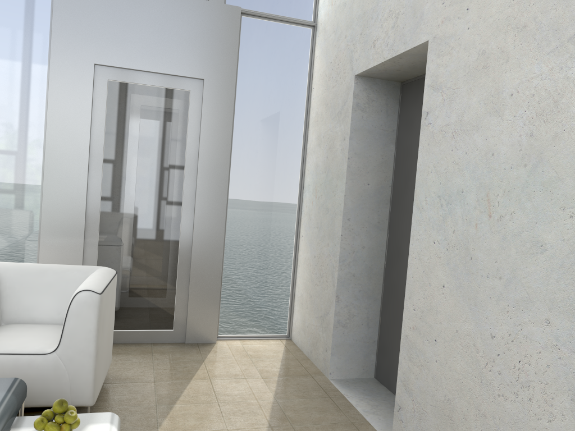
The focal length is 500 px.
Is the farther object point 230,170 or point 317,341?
point 230,170

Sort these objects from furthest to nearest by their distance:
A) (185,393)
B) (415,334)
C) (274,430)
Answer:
(185,393) → (274,430) → (415,334)

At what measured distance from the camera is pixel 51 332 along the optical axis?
9.21ft

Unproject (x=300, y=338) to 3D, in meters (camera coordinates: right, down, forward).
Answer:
(0.10, 1.01, 4.10)

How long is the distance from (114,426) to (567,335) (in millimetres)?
1739

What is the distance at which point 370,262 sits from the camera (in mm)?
3498

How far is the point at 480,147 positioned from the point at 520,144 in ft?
0.75

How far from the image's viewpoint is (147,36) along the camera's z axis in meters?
3.74

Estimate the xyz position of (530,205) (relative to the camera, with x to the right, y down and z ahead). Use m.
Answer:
(0.87, -0.04, 1.79)

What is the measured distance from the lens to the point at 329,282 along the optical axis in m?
3.57

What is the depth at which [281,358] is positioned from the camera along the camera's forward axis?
3814 mm

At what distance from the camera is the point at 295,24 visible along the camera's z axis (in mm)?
4169

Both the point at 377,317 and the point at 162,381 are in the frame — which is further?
the point at 377,317

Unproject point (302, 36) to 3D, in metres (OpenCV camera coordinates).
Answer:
(0.13, -1.51, 4.20)

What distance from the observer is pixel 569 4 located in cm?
168

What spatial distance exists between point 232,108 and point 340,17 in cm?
107

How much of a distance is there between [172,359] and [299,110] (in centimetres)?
224

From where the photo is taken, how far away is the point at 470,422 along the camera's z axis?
6.64ft

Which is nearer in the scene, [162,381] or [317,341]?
[162,381]

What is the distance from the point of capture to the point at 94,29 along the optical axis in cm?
363

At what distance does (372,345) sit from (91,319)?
1.94 metres

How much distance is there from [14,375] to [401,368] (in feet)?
6.41

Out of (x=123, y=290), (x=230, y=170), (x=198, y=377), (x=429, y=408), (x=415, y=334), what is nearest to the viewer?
(x=429, y=408)
